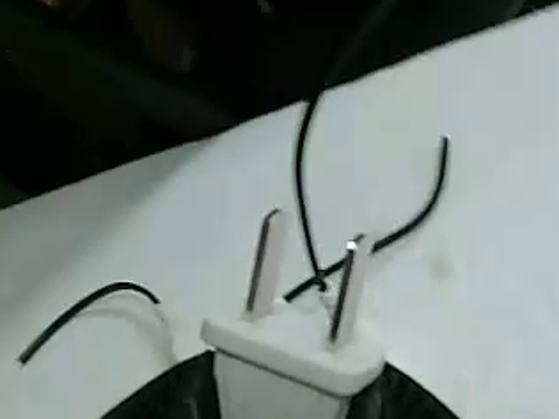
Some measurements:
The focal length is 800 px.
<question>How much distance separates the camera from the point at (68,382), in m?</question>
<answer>0.424 m</answer>
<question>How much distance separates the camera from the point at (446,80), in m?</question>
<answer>0.435 m</answer>
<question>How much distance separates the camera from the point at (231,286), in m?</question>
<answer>0.410 m</answer>
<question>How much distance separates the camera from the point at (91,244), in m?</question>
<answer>0.496 m</answer>
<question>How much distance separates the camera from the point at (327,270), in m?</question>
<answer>0.383 m</answer>
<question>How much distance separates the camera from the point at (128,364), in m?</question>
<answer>0.410 m</answer>
